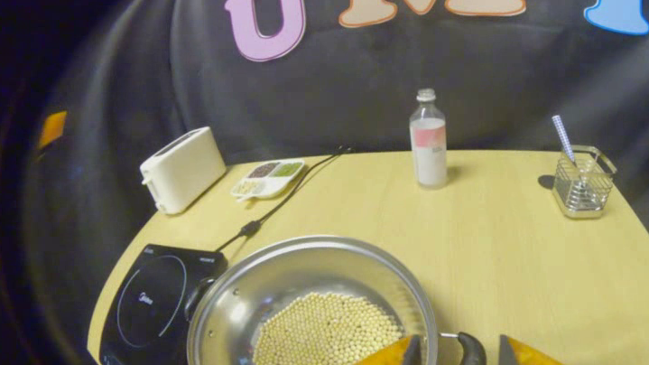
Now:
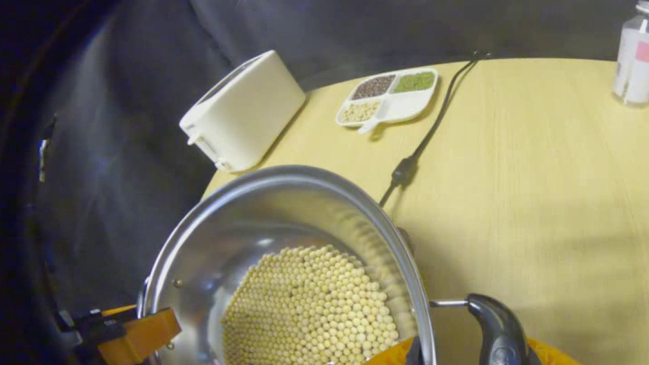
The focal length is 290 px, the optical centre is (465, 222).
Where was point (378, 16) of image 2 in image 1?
[278, 113]
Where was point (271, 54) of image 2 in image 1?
[207, 129]
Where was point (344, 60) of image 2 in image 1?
[261, 143]
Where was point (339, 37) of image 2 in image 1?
[255, 126]
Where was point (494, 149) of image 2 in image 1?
[304, 220]
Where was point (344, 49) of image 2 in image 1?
[257, 135]
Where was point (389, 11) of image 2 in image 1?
[285, 110]
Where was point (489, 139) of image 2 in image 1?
[306, 213]
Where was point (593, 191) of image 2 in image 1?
hidden
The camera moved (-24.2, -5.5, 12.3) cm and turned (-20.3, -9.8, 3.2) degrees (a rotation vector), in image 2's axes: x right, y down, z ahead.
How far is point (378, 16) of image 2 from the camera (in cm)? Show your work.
Same point in image 1: (278, 113)
Lens distortion: too large to triangulate
Depth ≈ 38.7 cm
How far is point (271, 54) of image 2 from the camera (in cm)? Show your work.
Same point in image 1: (207, 129)
Lens distortion: too large to triangulate
Depth ≈ 34.1 cm
